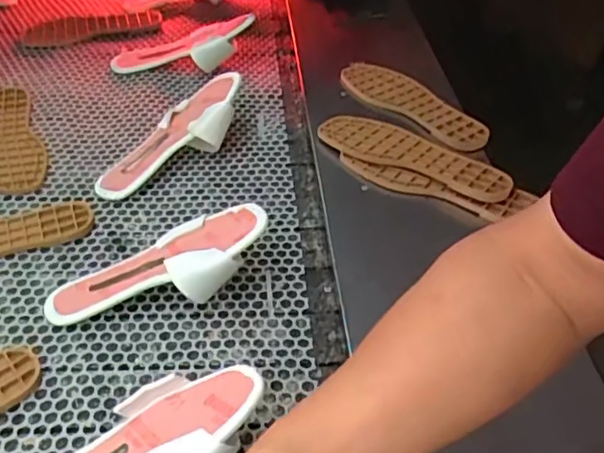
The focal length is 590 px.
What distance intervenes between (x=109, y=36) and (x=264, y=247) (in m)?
0.613

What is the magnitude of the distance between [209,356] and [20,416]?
189 mm

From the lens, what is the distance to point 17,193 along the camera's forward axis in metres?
0.761

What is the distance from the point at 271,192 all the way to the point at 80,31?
21.83 inches

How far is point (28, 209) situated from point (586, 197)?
0.648 m

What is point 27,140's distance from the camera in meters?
0.839

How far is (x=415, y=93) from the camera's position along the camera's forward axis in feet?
3.059

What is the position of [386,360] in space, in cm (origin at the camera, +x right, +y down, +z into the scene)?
(4.9, 7.9, 35.3)

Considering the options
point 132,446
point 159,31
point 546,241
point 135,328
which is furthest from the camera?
point 159,31

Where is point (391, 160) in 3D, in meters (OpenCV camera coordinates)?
(0.117, -0.087, 0.800)

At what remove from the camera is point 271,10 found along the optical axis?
1119 mm

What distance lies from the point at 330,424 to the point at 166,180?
53.4 cm

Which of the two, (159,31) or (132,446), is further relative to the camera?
(159,31)

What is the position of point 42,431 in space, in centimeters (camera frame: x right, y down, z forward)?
(-24.1, 19.1, 52.7)

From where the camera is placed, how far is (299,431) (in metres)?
0.346

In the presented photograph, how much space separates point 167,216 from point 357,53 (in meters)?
0.635

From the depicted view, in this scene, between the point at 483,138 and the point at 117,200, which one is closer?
the point at 117,200

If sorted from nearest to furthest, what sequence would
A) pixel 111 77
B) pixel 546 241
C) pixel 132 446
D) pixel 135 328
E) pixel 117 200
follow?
pixel 546 241
pixel 132 446
pixel 135 328
pixel 117 200
pixel 111 77

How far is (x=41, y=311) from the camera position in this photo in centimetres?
62.3

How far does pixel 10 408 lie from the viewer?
536 millimetres

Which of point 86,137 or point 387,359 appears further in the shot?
point 86,137

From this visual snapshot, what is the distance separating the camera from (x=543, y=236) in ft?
1.135

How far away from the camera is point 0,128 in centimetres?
85.1
